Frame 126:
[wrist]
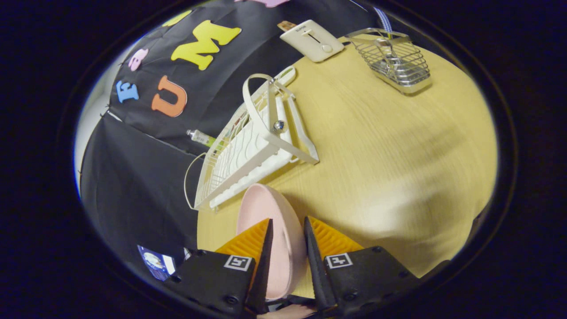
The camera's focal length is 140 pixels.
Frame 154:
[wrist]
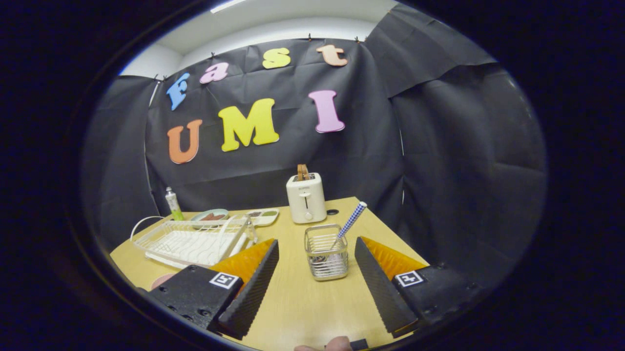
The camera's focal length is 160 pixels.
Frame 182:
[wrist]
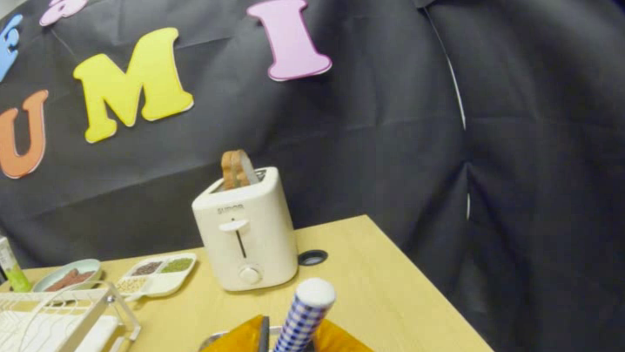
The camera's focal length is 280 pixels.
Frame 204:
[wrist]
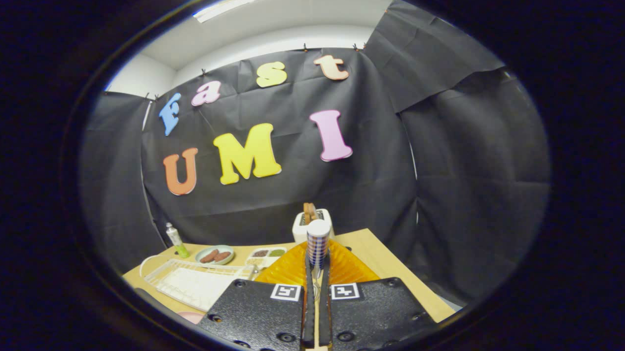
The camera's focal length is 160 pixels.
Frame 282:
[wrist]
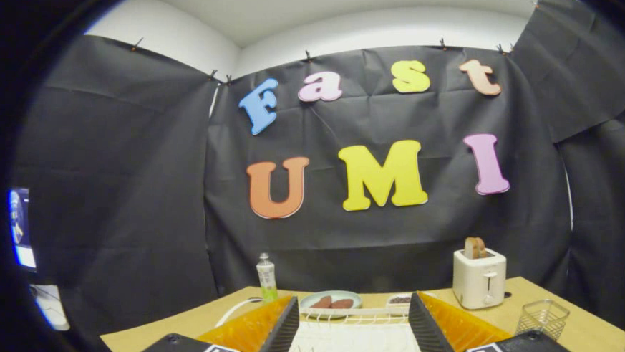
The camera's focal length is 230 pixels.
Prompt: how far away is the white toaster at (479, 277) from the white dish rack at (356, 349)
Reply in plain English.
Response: I'd say 37.1 cm.

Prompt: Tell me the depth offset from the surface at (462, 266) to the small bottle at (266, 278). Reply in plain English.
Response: 17.4 cm more distance.

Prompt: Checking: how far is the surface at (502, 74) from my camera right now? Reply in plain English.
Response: 80.1 cm from the camera.

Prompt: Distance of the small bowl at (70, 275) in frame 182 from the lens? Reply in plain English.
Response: The camera is 44.5 cm from the small bowl at (70, 275) in frame 182.

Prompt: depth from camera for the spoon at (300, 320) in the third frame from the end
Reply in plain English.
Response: Approximately 7.9 cm.

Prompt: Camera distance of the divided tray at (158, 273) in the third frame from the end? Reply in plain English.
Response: About 45.0 cm from the camera.

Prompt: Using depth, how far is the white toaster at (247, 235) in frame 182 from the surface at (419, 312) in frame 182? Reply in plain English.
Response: Approximately 24.5 cm.

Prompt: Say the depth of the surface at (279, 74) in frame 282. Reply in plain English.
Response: Estimated at 124.7 cm.

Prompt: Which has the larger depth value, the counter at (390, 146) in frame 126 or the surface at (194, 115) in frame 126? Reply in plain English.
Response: The surface at (194, 115) in frame 126 is the more distant one.

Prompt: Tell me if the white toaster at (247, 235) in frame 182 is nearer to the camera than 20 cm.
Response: no

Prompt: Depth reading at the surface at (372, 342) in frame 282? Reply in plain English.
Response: Around 33.8 cm.

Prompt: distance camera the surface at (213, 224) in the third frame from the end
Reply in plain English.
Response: Its depth is about 35.2 cm.

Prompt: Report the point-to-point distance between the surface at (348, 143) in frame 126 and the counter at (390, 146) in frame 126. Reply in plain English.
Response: I'd say 5.7 cm.

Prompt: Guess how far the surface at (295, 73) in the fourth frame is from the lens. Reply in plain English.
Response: That's 81.0 cm.

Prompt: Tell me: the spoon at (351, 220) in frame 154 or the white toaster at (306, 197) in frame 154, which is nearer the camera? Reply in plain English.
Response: The spoon is the nearer one.

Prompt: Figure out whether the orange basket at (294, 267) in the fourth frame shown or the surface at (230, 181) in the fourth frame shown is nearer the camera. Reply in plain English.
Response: The orange basket at (294, 267) in the fourth frame shown is in front.

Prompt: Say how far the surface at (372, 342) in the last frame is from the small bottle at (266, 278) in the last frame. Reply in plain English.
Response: 41.8 cm or so.

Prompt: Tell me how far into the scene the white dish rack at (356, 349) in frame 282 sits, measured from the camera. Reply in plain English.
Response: Somewhere near 32.1 cm.

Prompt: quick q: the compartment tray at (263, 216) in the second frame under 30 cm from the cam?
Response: no

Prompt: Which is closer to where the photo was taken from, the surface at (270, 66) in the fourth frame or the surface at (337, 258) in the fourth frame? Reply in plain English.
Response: The surface at (337, 258) in the fourth frame is in front.

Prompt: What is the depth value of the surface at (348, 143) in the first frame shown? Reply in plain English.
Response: I'd say 17.1 cm.

